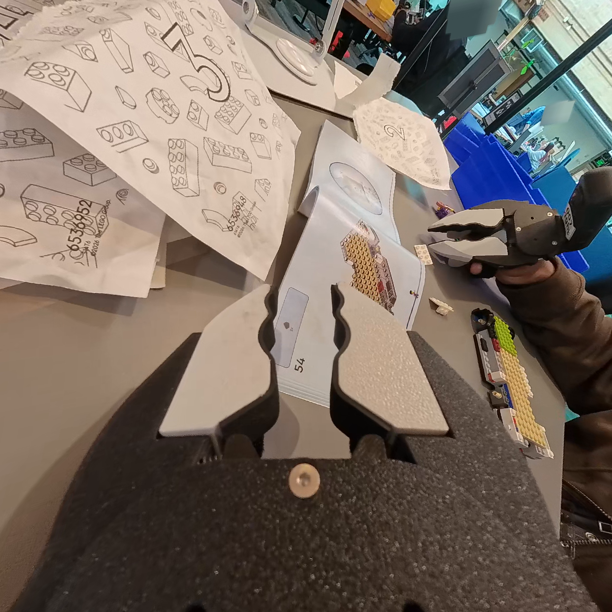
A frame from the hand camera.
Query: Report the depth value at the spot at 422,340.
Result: 9.0 cm
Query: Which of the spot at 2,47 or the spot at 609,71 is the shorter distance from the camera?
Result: the spot at 2,47
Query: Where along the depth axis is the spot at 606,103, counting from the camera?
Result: 409.8 cm
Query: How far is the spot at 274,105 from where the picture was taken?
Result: 19.4 cm
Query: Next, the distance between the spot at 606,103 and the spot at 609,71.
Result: 45.0 cm
